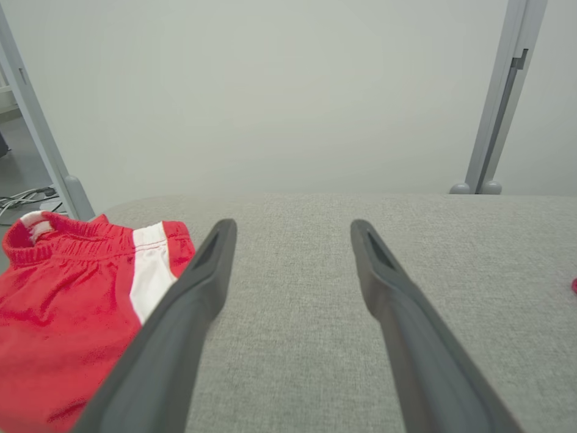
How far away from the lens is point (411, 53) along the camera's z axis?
0.511 metres

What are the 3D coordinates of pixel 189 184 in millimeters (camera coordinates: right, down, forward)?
(-242, -79, 746)

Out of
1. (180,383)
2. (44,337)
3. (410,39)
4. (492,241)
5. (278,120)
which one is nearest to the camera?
(180,383)

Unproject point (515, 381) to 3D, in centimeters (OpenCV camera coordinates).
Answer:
(12.5, 9.2, 15.8)

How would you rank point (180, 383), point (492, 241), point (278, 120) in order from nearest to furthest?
point (180, 383)
point (492, 241)
point (278, 120)

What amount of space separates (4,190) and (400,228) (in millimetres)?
1693

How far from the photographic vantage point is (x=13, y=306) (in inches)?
7.57

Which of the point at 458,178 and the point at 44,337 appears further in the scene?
the point at 458,178

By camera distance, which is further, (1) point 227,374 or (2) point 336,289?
(2) point 336,289

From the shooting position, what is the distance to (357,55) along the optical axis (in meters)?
0.528

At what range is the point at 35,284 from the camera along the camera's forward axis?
0.671ft

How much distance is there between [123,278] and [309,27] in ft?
1.691

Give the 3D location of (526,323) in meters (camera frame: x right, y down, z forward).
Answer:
(0.154, 0.070, 0.186)

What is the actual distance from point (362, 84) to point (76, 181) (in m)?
0.764

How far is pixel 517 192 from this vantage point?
0.625m

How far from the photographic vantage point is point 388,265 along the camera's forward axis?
0.273ft

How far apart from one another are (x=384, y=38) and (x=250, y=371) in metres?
0.555

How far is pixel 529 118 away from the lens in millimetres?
543

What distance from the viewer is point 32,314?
0.192 meters

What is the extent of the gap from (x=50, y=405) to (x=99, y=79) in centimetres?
68.5

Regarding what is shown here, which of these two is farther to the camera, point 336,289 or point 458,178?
point 458,178

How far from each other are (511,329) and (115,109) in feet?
2.572

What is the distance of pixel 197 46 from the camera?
0.568m
